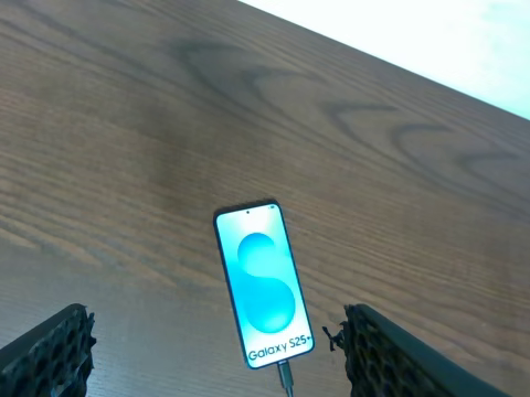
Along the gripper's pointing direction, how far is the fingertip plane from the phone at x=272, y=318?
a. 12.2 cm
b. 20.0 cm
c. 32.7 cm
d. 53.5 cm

b.

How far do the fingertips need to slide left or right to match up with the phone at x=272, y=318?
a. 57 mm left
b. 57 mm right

b.

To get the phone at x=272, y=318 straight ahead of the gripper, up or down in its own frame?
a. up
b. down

b.

